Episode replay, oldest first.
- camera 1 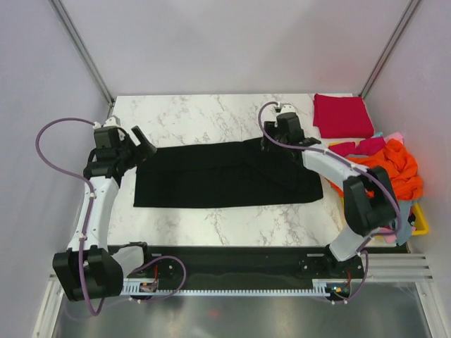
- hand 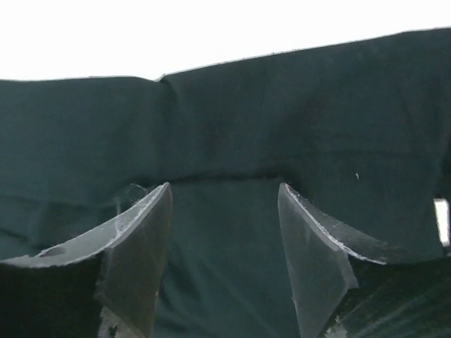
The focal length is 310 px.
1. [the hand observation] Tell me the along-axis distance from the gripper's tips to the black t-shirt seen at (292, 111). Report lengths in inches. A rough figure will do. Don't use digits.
four inches
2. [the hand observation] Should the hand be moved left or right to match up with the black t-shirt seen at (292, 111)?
right
